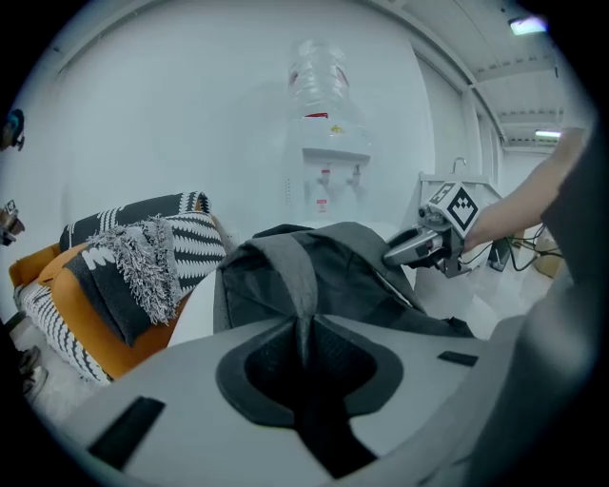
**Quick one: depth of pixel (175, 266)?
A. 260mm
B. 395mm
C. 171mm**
A. 260mm

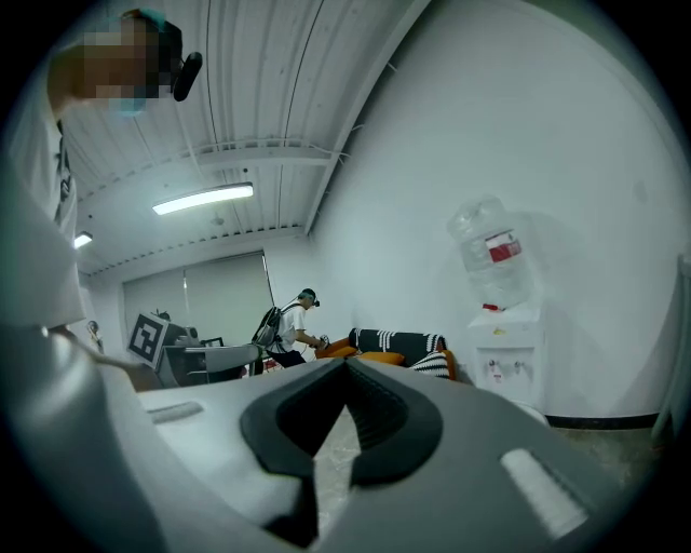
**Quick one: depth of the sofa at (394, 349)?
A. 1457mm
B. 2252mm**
A. 1457mm

